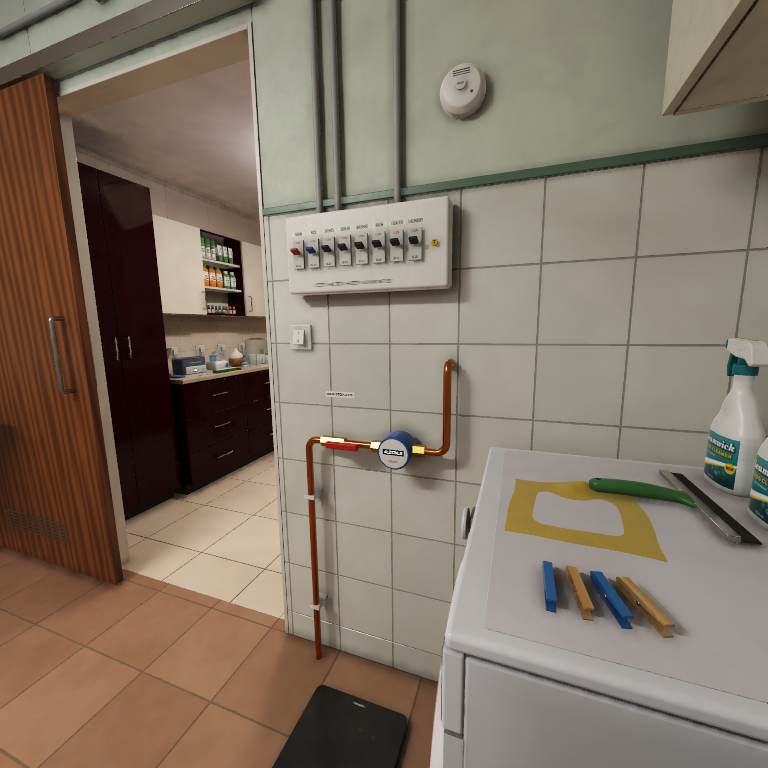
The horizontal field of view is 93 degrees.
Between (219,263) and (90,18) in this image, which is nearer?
(90,18)

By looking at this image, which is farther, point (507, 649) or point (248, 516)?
point (248, 516)

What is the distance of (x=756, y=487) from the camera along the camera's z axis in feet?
1.798

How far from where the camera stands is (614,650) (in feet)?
1.102

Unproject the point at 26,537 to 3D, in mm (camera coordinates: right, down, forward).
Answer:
(-1821, 782, 1852)

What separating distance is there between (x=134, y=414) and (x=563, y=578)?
2437mm

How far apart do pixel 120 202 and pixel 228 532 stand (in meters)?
1.963

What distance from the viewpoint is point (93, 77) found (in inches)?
51.51

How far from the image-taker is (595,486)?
645mm

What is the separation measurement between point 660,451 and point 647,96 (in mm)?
793

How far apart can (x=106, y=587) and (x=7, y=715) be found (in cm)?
56.1

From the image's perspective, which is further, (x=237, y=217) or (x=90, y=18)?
(x=237, y=217)

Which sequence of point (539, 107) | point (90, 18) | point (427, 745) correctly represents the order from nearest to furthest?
point (539, 107) < point (427, 745) < point (90, 18)

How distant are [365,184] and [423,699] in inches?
61.46

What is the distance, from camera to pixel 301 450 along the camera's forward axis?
4.061 feet

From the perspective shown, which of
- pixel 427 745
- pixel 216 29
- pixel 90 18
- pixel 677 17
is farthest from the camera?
pixel 90 18

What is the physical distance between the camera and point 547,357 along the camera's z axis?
92.9cm

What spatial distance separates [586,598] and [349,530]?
93.9cm

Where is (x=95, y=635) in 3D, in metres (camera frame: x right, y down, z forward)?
(-1.102, 0.961, 1.389)

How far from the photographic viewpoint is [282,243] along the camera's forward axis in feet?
3.750

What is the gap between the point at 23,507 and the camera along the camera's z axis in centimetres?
181.9

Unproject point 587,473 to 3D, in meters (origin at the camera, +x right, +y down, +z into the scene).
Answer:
(0.411, 0.181, 0.734)

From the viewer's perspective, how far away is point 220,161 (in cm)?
243.1
